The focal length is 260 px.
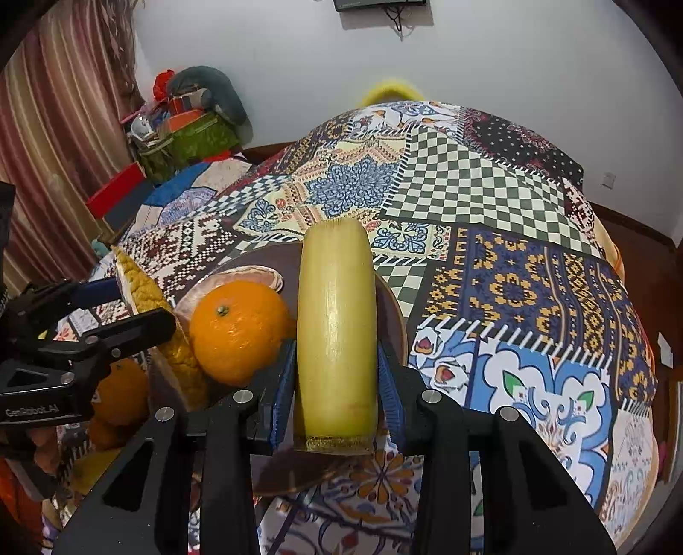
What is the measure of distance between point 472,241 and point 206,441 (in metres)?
0.236

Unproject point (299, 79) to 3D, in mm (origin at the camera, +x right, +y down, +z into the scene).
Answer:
(-175, -1055, 1063)

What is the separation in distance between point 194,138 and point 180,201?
69.8cm

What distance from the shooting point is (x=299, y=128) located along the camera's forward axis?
1316 millimetres

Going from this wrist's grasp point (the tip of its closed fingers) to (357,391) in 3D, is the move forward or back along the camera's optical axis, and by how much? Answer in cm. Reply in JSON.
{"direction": "back", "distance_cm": 3.6}

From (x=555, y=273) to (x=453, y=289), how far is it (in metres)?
0.107

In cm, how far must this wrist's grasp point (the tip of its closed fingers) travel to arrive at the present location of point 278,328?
3.5

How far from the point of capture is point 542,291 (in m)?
0.162

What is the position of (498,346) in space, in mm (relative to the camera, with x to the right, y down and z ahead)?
(103, 40, 139)

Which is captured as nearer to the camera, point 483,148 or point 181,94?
point 483,148

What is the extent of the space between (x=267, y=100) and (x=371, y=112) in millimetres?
1181

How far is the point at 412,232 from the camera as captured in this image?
9.50 inches

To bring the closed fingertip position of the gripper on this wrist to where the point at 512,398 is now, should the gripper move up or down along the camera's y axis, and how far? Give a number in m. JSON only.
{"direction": "down", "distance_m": 0.031}

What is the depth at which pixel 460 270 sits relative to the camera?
0.642ft

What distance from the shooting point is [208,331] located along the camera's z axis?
5.28 inches

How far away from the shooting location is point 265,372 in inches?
3.57

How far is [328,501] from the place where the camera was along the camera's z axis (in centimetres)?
10.2

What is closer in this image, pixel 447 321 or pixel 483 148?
pixel 447 321

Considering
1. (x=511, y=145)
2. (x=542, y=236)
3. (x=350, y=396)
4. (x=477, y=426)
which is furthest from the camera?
(x=511, y=145)

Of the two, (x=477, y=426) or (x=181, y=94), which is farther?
(x=181, y=94)

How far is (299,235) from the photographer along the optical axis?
27.1 cm

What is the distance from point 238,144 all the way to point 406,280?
1711 mm

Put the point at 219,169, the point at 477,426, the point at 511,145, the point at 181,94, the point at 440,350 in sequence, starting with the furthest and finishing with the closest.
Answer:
the point at 181,94 → the point at 219,169 → the point at 511,145 → the point at 440,350 → the point at 477,426

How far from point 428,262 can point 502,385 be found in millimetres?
117

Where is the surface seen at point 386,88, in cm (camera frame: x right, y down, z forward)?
(25.0, -90.5, 96.7)

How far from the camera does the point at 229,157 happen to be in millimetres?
859

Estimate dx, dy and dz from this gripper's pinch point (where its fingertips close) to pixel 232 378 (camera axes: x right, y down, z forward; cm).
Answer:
(-5.7, 1.7, 0.4)
